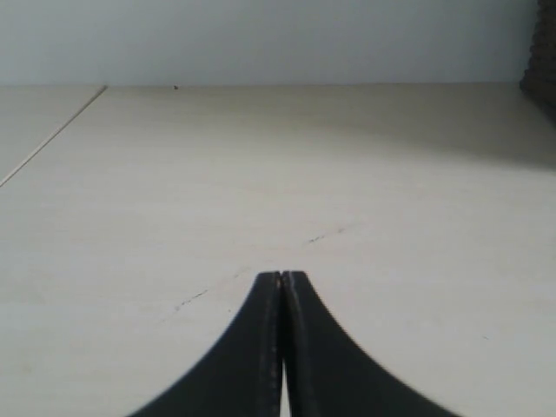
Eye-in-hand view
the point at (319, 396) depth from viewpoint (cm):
6.2
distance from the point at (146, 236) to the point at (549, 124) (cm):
48.6
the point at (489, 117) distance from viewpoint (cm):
54.8
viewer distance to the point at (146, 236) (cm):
39.3
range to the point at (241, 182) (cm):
45.9
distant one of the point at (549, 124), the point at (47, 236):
point at (549, 124)
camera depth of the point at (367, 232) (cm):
38.4
